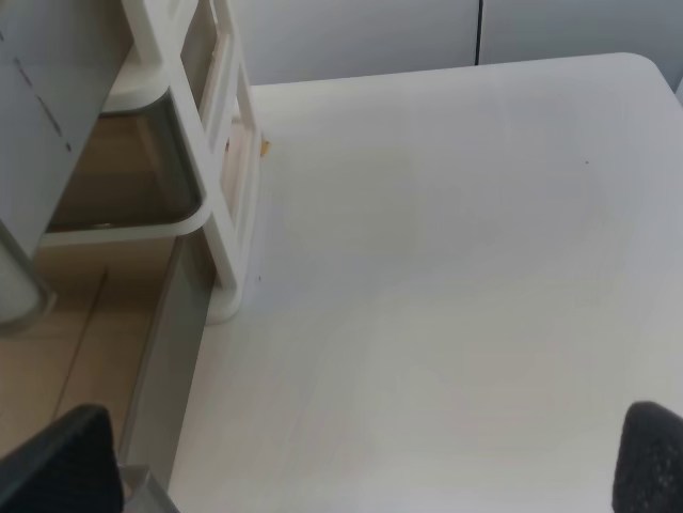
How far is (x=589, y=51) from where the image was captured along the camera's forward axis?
695 mm

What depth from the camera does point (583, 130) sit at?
0.544 m

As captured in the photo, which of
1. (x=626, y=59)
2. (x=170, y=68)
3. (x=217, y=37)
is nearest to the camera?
(x=170, y=68)

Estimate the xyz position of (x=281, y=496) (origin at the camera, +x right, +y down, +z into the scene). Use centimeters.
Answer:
(-3.5, 13.2, 36.2)

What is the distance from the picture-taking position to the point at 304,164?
0.537 m

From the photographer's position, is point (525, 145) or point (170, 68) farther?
point (525, 145)

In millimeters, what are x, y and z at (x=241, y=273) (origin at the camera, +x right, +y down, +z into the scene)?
(-70, 11, 448)

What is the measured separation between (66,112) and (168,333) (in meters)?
0.130

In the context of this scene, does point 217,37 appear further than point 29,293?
Yes

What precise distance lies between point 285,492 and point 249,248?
179 millimetres

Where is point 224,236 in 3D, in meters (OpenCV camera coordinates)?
(-0.075, -0.013, 0.411)

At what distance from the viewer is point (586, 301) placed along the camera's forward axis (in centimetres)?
43.3

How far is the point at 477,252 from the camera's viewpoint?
0.466 metres

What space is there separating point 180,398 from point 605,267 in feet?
0.963

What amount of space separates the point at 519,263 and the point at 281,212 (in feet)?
0.595

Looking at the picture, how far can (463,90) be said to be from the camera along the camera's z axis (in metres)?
0.588

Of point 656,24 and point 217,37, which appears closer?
point 217,37

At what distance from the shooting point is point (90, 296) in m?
0.456

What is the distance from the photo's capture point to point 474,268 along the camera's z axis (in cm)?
45.7

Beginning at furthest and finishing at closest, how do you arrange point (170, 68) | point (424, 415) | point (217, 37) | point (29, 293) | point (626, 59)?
point (626, 59) → point (217, 37) → point (424, 415) → point (170, 68) → point (29, 293)

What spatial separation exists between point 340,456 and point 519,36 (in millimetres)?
503

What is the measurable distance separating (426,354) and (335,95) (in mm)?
283

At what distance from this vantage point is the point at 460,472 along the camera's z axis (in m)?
0.362
